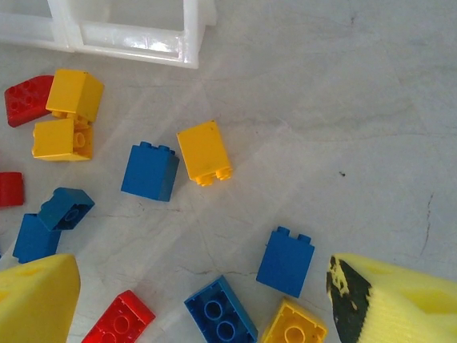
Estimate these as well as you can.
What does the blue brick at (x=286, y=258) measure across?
3.1 cm
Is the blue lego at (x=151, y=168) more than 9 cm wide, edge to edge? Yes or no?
no
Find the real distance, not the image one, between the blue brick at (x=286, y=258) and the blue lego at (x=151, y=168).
12.0 cm
